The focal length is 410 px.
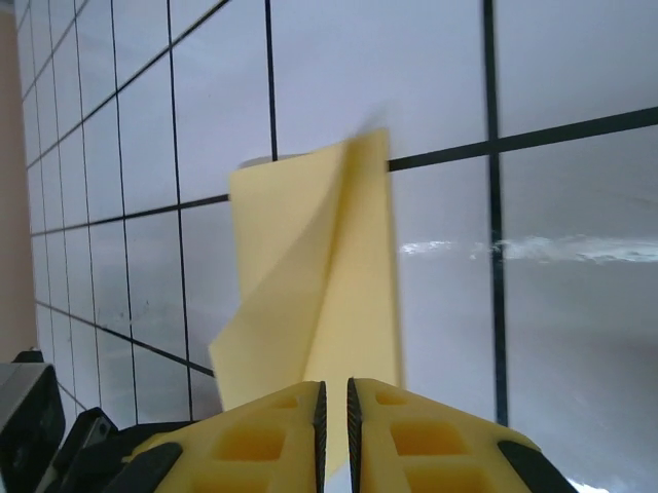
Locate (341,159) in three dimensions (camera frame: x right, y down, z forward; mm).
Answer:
(5, -35, 155)

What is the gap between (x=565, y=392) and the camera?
0.344 ft

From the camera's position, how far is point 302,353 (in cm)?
17.5

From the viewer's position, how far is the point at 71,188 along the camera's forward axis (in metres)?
0.436

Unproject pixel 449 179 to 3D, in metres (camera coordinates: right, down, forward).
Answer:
(0.037, -0.022, 0.125)

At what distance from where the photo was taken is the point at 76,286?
17.48 inches

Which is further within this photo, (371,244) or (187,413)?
(187,413)

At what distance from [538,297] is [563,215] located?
0.023 meters

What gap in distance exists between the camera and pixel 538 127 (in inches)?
4.18

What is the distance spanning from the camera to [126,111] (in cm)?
31.0

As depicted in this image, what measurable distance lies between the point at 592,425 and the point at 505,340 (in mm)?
28

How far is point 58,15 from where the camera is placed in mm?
436

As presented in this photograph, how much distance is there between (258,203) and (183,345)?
123 mm

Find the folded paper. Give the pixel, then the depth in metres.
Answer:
(309, 278), 0.168 metres

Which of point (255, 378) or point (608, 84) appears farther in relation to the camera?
point (255, 378)

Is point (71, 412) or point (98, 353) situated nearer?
point (98, 353)

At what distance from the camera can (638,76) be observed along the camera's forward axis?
0.091 m

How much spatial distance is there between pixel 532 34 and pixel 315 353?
0.439 feet
